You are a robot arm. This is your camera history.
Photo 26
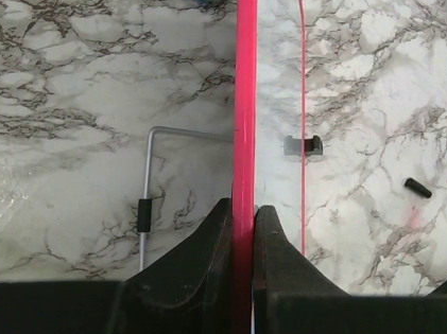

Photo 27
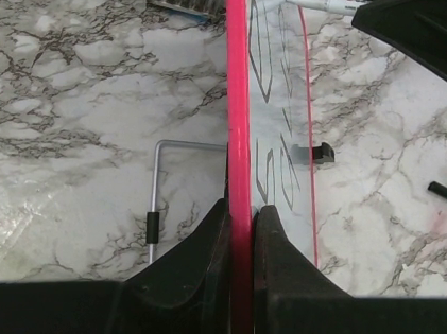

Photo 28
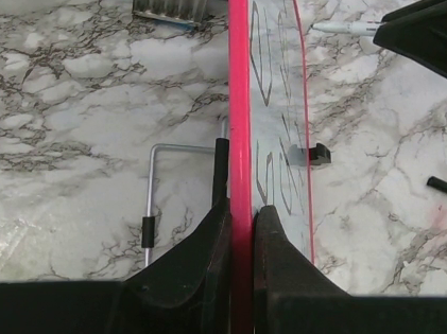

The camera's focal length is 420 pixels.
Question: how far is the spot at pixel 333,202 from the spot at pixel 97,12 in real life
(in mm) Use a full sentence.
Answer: The Euclidean distance from the spot at pixel 97,12 to the spot at pixel 333,202 measures 290 mm.

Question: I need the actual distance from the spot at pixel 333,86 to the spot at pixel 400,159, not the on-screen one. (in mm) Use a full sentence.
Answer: The spot at pixel 333,86 and the spot at pixel 400,159 are 113 mm apart.

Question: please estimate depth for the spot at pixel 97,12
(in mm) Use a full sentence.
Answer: The range from the camera to the spot at pixel 97,12 is 386 mm.

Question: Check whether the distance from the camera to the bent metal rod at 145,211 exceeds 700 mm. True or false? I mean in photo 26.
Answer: False

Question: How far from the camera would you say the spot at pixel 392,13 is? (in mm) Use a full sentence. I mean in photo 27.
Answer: Measured from the camera, the spot at pixel 392,13 is 233 mm away.

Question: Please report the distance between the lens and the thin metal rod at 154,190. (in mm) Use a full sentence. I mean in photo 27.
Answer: The range from the camera to the thin metal rod at 154,190 is 359 mm.

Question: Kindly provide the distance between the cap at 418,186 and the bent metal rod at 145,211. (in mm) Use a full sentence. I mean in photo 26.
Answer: Measured in 3D, the distance from the cap at 418,186 to the bent metal rod at 145,211 is 336 mm.

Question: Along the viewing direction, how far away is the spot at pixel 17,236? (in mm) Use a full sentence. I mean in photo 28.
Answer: The distance from the camera to the spot at pixel 17,236 is 335 mm.

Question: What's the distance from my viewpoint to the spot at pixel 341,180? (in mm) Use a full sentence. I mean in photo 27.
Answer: Along the camera's viewing axis, the spot at pixel 341,180 is 426 mm out.

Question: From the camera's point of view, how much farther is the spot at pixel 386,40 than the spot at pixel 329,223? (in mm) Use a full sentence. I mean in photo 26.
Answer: The distance from the camera to the spot at pixel 386,40 exceeds that to the spot at pixel 329,223 by 73 mm.

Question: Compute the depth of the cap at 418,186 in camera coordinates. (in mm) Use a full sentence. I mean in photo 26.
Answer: The cap at 418,186 appears at a camera distance of 489 mm.

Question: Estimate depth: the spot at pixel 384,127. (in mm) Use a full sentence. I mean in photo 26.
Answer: Looking through the camera, the spot at pixel 384,127 is about 482 mm away.

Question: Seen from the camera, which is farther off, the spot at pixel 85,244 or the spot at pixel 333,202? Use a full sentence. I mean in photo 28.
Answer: From the camera's viewpoint, the farther of the spot at pixel 85,244 and the spot at pixel 333,202 is the spot at pixel 333,202.

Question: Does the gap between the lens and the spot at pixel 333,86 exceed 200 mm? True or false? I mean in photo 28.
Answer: True

